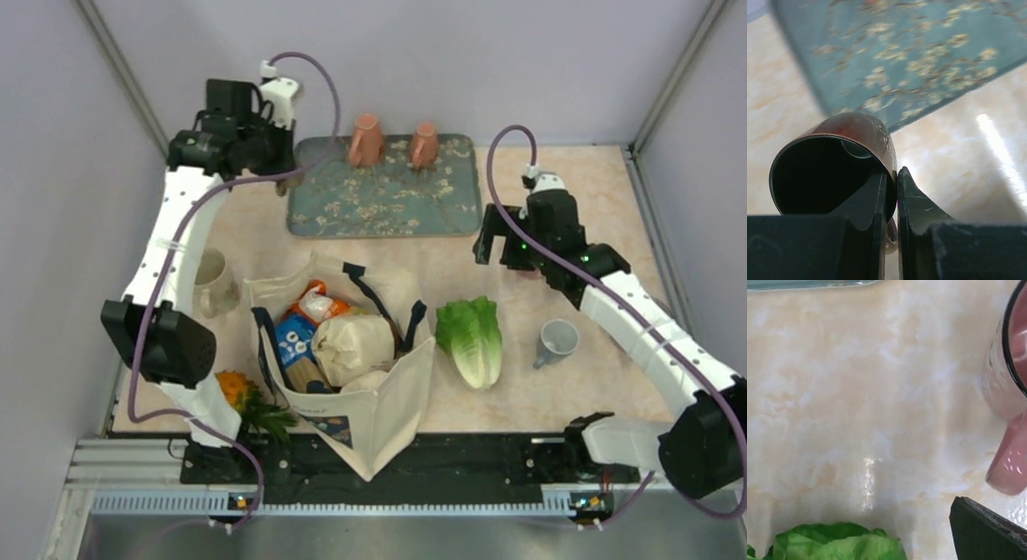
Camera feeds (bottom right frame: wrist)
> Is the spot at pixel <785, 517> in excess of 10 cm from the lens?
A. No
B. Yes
B
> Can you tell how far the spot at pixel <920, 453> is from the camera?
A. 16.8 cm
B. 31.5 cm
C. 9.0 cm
B
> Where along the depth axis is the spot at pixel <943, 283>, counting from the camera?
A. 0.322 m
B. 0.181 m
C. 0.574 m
A
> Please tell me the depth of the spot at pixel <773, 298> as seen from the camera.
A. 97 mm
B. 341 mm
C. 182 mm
B
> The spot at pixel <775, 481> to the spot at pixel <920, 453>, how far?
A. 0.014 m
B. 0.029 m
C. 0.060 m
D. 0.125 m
D
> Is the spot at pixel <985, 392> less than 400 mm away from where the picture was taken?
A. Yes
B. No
A
